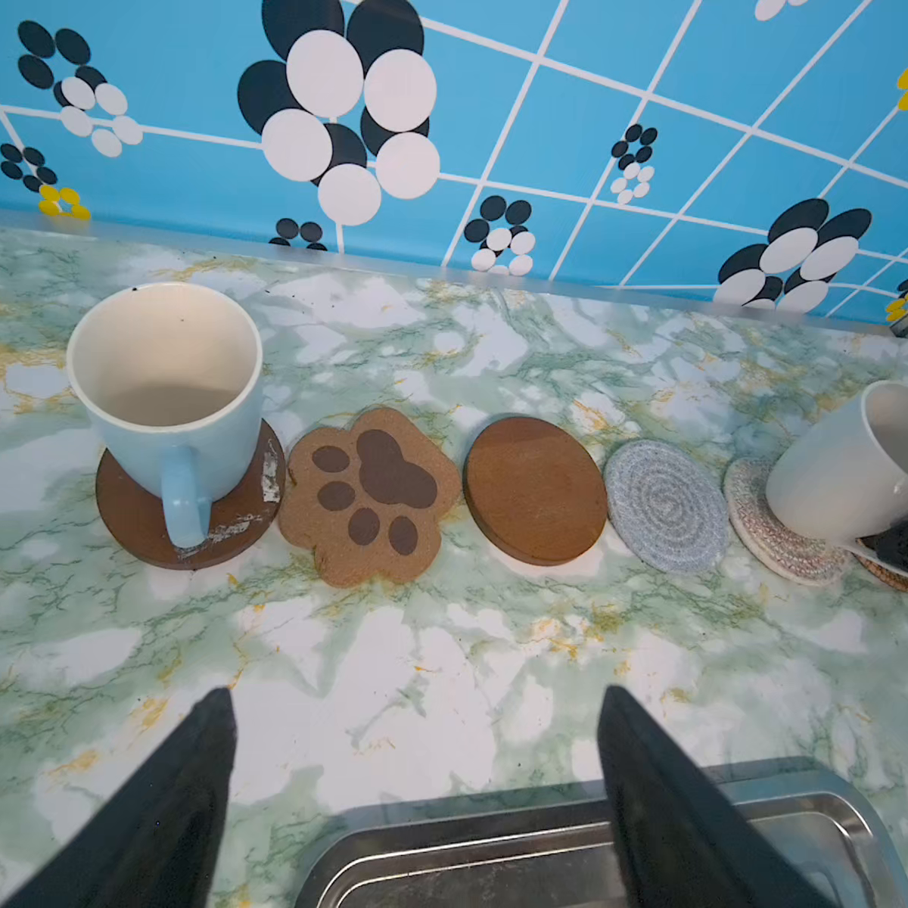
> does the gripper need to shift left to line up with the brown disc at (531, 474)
Nope.
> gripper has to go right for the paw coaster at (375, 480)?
Nope.
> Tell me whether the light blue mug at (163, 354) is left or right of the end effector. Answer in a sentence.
Relative to the gripper, the light blue mug at (163, 354) is on the left.
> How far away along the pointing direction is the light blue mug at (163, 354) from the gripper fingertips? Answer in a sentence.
For the fingertips to be even with the light blue mug at (163, 354), the arm must advance 20.6 cm.
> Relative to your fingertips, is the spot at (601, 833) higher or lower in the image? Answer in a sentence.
The spot at (601, 833) is lower in the image.
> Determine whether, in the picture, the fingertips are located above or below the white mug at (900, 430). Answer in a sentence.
In the picture, the fingertips are below the white mug at (900, 430).
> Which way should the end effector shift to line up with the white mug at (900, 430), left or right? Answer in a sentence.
To line up with the white mug at (900, 430), the gripper must shift right.
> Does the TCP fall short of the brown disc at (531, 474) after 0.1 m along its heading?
Yep.
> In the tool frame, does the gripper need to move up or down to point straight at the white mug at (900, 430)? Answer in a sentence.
In the gripper frame, pointing straight at the white mug at (900, 430) requires the gripper to move down.
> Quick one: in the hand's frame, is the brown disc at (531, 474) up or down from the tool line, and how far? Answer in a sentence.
The gripper's vertical error to the brown disc at (531, 474), expressed in its own frame, is 11.5 cm down.
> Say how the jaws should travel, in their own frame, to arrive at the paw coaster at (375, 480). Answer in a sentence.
The hand-frame displacement from the fingertips to the paw coaster at (375, 480) is 2.2 cm left, 10.5 cm down and 24.1 cm forward.
